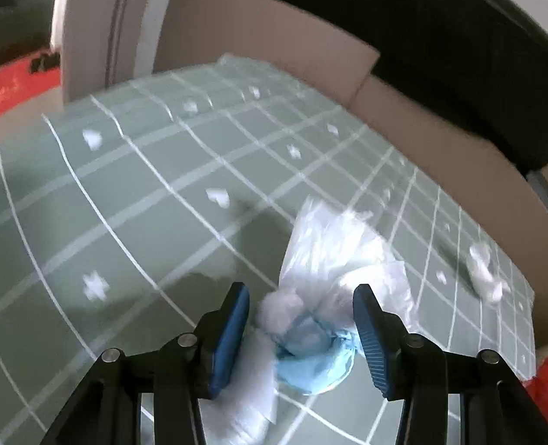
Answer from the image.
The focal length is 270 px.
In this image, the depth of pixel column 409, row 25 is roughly 10 inches.
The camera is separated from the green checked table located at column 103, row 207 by 5 inches.
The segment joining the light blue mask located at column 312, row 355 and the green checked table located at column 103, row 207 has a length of 5 inches.
